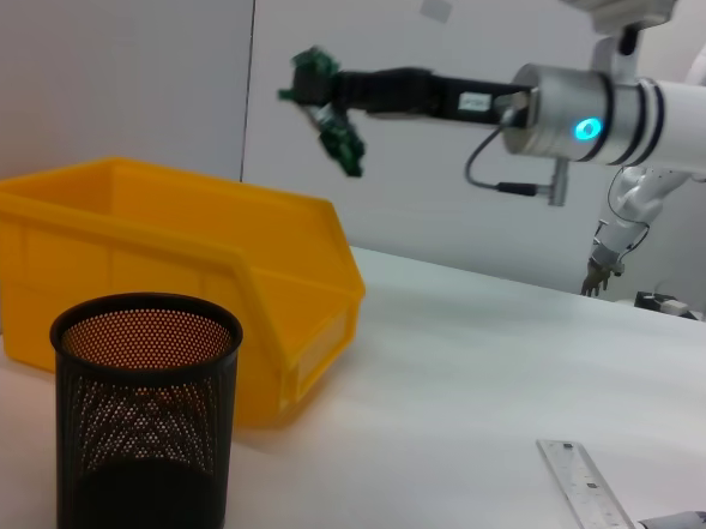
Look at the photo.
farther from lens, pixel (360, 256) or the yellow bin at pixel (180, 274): pixel (360, 256)
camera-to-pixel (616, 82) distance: 46.2 centimeters
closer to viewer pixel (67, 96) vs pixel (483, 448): pixel (483, 448)
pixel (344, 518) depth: 38.1 centimeters
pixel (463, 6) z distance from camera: 73.7 centimeters
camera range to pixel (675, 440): 50.1 centimeters
